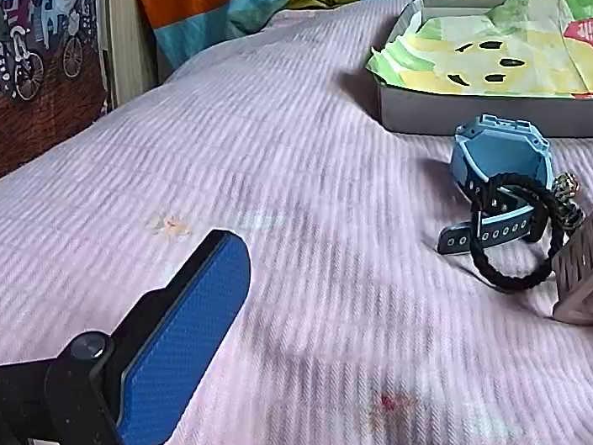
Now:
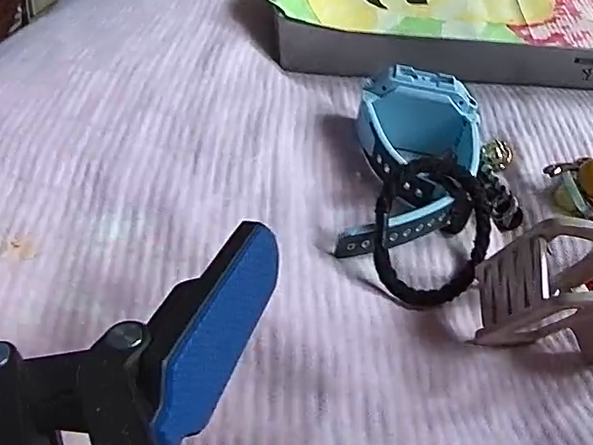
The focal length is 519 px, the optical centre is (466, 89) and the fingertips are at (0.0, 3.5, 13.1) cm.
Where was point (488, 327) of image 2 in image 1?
[562, 299]
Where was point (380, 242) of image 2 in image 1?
[475, 235]
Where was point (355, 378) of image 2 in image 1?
[455, 328]
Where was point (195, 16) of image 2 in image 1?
[309, 85]
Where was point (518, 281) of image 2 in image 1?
[585, 257]
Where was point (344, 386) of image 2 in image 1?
[446, 333]
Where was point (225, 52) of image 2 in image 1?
[338, 111]
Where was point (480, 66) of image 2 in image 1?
[551, 123]
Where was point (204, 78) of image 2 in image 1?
[323, 128]
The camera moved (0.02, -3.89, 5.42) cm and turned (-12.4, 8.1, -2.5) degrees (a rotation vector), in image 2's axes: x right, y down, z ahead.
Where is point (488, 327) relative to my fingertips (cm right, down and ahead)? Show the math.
Match in image 1: (562, 299)
Lens distortion: large, but it mostly cancels out here
With the camera's turn undone = (562, 299) rotated by (12.4, -8.1, 2.5) degrees = (478, 177)
Shift in y = 177 - 327 = -150 px
Pixels from centre = 177 - 89 = 88 px
Depth = (focal length * move down - pixels from centre * move ahead) / shift = (519 * (-3.89) - 88 * 5.42) / (-150) = (-2018.91 - 476.96) / (-150) = -2495.87 / (-150) = 16.6 cm
Right of the camera ~ 0.7 cm
Down from the camera ~ 8.3 cm
From the fingertips = (right, down, depth) - fingertips = (0.7, 8.3, 16.6) - (0.0, 3.5, 13.1) = (0.7, 4.8, 3.5) cm
If I closed now, would that point be between the fingertips? no
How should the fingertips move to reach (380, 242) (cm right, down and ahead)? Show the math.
Match in image 1: (475, 235)
Lens distortion: small
With the camera's turn undone = (475, 235) rotated by (12.4, -8.1, 2.5) degrees = (398, 118)
Shift in y = 118 - 242 = -124 px
Pixels from centre = 118 - 89 = 29 px
Depth = (focal length * move down - pixels from centre * move ahead) / shift = (519 * (-3.89) - 29 * 5.42) / (-124) = (-2018.91 - 157.18) / (-124) = -2176.09 / (-124) = 17.5 cm
Right of the camera ~ -3.0 cm
Down from the camera ~ 5.4 cm
From the fingertips = (right, down, depth) - fingertips = (-3.0, 5.4, 17.5) - (0.0, 3.5, 13.1) = (-3.0, 1.9, 4.4) cm
If I closed now, would that point be between the fingertips? no
